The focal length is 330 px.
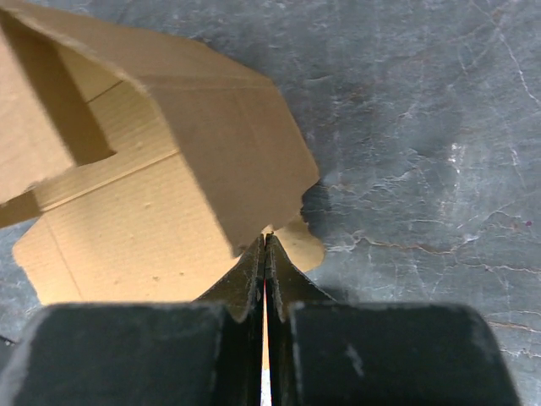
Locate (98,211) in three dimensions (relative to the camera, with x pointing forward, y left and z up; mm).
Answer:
(224, 116, -5)

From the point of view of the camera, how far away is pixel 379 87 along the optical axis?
0.138 meters

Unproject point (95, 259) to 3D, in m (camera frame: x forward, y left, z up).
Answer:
(0.240, 0.127, -0.041)

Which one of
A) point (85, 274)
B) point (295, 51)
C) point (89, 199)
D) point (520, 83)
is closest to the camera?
point (520, 83)

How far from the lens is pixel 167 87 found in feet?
0.289

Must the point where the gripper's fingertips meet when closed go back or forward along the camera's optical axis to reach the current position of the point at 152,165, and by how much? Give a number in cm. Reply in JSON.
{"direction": "forward", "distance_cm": 4.4}

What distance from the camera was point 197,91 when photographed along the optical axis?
0.099m

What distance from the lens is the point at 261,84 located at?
14.1 cm

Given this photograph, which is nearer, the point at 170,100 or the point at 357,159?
the point at 170,100

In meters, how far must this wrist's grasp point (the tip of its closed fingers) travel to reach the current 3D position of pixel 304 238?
0.029

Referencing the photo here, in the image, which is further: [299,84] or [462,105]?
[299,84]

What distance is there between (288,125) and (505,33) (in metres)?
0.086

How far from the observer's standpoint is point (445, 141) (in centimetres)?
13.4

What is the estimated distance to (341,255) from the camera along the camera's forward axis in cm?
16.6

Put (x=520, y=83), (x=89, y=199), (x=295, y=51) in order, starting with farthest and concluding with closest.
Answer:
(x=89, y=199) → (x=295, y=51) → (x=520, y=83)

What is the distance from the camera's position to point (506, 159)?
0.417ft

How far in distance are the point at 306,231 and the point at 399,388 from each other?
0.140 m

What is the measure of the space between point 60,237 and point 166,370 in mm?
265

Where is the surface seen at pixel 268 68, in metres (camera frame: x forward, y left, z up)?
(0.154, 0.000, 0.063)

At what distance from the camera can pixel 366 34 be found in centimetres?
13.4

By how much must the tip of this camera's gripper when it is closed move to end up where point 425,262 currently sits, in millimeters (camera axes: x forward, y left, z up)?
(1, -74, -9)

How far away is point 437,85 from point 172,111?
0.104 meters

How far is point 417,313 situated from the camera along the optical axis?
0.034 meters

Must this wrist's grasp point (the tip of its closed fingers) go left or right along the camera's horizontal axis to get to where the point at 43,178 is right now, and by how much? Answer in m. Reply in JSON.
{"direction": "left", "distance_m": 0.075}

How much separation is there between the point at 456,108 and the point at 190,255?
158 mm

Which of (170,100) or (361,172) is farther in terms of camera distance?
(361,172)

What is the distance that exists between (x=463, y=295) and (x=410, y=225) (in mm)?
40
